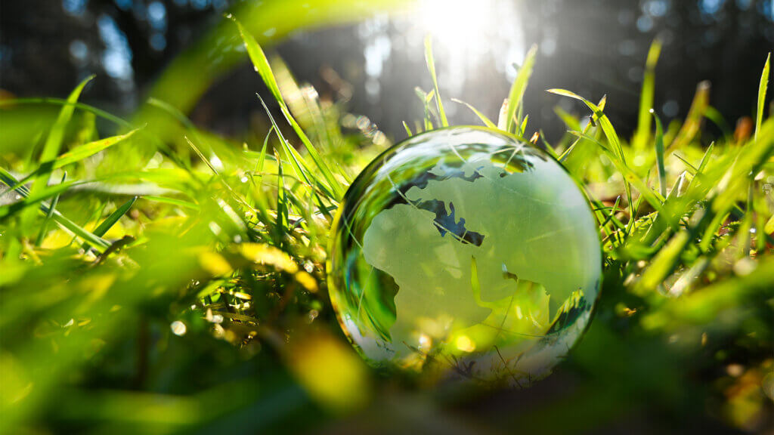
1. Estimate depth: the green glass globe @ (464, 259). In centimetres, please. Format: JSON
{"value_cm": 9.9}
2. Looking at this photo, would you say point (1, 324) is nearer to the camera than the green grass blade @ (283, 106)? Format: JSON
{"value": true}
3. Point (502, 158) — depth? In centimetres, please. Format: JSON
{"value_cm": 11.1}
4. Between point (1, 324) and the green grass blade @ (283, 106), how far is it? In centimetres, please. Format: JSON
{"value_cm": 8.2}
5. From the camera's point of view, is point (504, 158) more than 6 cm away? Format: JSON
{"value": true}
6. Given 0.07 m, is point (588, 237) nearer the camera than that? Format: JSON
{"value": false}
